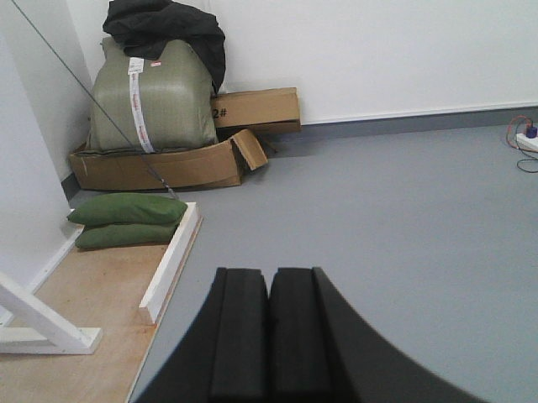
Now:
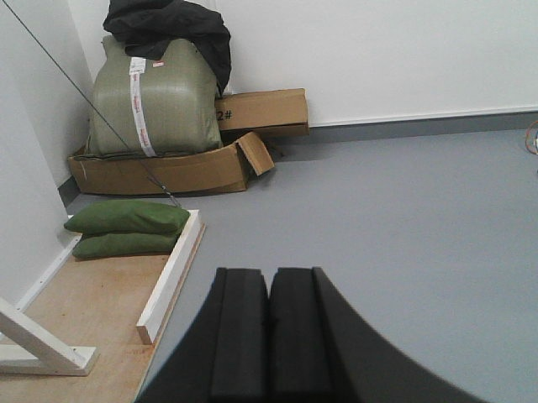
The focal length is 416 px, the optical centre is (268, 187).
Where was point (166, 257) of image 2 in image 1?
[165, 246]
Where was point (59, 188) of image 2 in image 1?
[62, 182]
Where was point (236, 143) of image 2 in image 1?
[231, 139]
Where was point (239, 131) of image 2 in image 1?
[234, 128]
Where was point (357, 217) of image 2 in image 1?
[347, 208]
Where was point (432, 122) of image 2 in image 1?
[419, 119]
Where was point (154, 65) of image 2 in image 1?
[152, 64]
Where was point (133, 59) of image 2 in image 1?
[131, 59]
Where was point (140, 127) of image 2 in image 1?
[139, 124]
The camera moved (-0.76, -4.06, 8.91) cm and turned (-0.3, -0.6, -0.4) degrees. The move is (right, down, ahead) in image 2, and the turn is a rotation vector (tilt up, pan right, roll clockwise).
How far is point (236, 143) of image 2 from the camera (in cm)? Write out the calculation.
Match in image 1: (231, 139)
Lens distortion: small
Without the rotation = (231, 139) rotated by (0.3, 0.6, 0.4) degrees = (236, 137)
Disparity in y = 137 - 143 = -6 px, too small to triangulate
Depth by eye ≈ 198.5 cm
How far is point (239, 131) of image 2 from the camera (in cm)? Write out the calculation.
Match in image 1: (234, 128)
Lens distortion: small
Without the rotation = (234, 128) rotated by (0.3, 0.6, 0.4) degrees = (239, 126)
Disparity in y = 126 - 131 = -5 px, too small to triangulate
Depth by eye ≈ 216.0 cm
